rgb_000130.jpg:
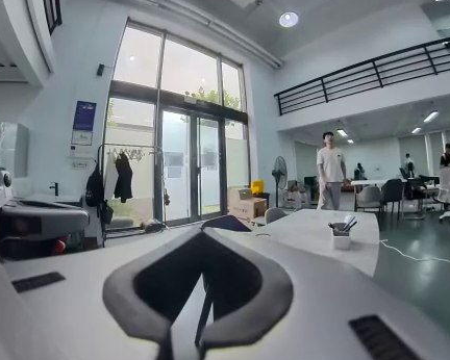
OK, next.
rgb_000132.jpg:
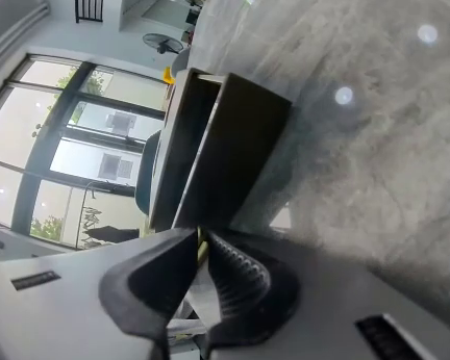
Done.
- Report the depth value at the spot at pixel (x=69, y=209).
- 5.4 feet
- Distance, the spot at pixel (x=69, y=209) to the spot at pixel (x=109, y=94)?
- 7.4 feet
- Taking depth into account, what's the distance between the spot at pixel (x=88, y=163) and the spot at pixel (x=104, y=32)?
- 10.7 feet
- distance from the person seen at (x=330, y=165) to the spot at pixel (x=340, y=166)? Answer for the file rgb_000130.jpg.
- 0.6 feet
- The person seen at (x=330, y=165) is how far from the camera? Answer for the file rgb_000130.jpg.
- 8.7 feet
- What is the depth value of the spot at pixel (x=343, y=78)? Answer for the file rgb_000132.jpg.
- 0.3 feet
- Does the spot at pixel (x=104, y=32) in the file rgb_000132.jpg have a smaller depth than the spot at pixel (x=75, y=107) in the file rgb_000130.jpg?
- no
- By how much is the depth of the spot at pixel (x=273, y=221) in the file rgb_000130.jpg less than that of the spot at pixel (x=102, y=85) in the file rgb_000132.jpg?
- 3.2 feet
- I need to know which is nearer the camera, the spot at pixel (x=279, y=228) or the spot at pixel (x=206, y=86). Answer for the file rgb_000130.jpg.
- the spot at pixel (x=279, y=228)
